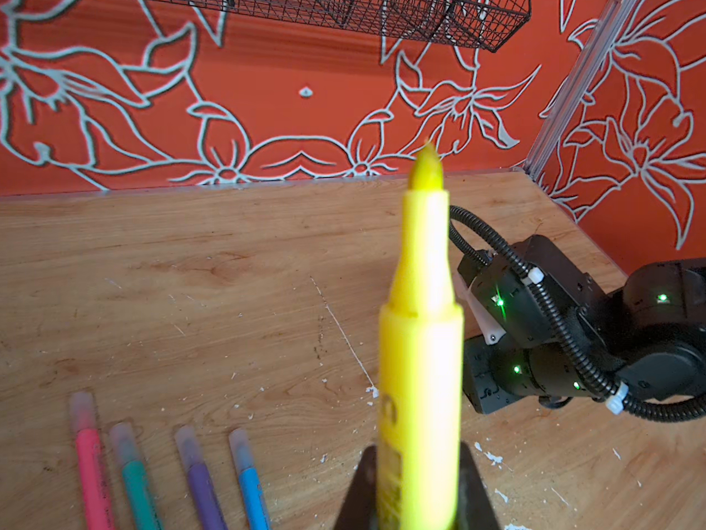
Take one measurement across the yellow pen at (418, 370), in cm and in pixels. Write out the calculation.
Physical size ≈ 1.4 cm
Edges: (379, 370), (461, 371)
Size in pixels = √((461 − 379)² + (371 − 370)²) = 82 px
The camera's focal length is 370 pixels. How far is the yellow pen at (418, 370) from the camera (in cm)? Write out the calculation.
Depth = focal length × physical size ÷ size in pixels = 370 × 1.4 ÷ 82 = 6.3 cm
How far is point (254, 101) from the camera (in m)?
0.548
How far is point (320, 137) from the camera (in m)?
0.636
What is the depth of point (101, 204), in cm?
49.4
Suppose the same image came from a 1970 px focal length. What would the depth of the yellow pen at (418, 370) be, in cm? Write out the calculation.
Depth = focal length × physical size ÷ size in pixels = 1970 × 1.4 ÷ 82 = 33.6 cm
